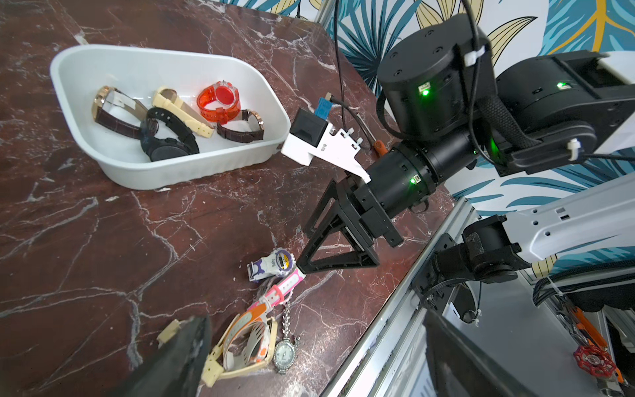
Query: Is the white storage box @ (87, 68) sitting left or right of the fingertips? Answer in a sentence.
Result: Relative to my fingers, the white storage box @ (87, 68) is on my left.
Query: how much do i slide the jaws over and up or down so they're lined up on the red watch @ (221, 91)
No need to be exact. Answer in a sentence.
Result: The sideways and vertical offset from the gripper's axis to the red watch @ (221, 91) is 0.15 metres left and 0.07 metres up.
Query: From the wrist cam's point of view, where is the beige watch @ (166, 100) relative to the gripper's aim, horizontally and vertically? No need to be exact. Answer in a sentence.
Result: Centering the claw on the beige watch @ (166, 100) means moving it 0.20 metres left and 0.06 metres up.
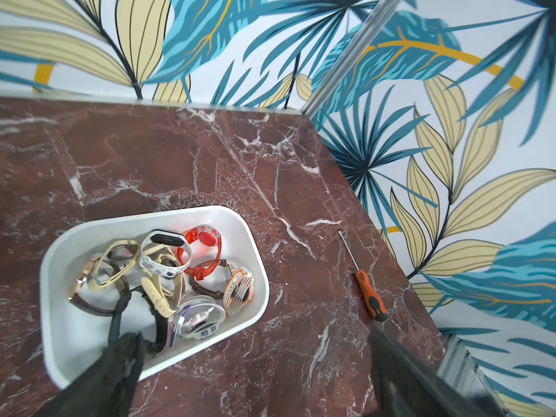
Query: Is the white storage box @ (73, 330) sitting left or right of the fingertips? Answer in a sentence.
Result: Relative to my fingers, the white storage box @ (73, 330) is on my left.
